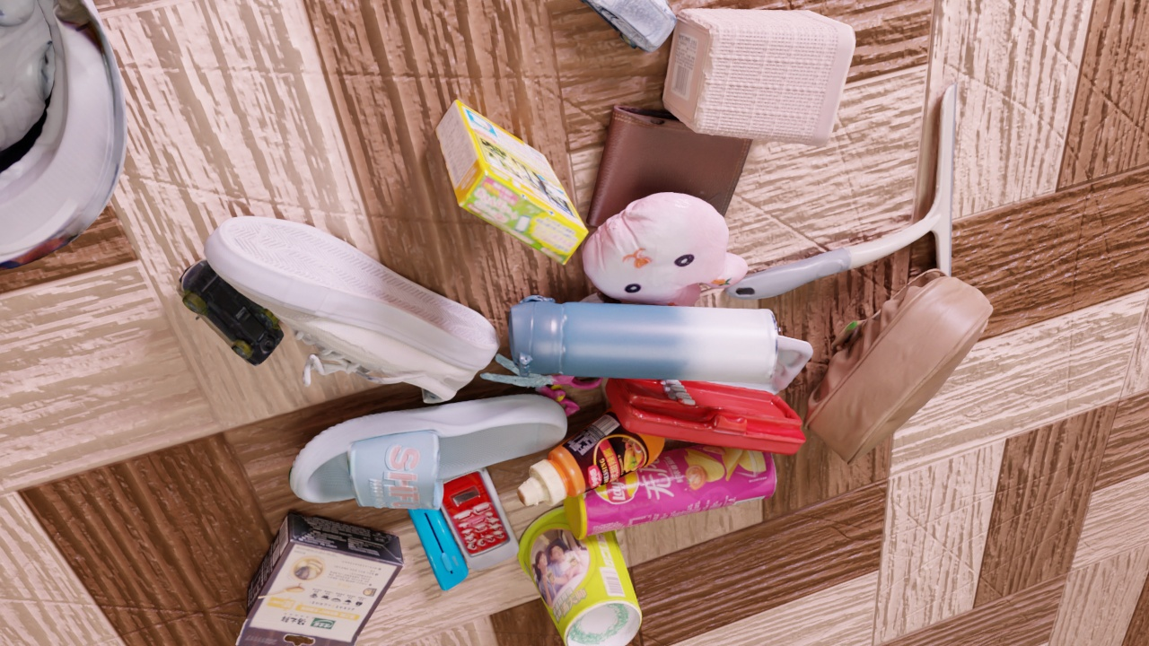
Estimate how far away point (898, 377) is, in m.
0.75
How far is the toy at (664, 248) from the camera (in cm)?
69.3
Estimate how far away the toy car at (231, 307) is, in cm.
62.6
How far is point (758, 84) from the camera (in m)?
0.58
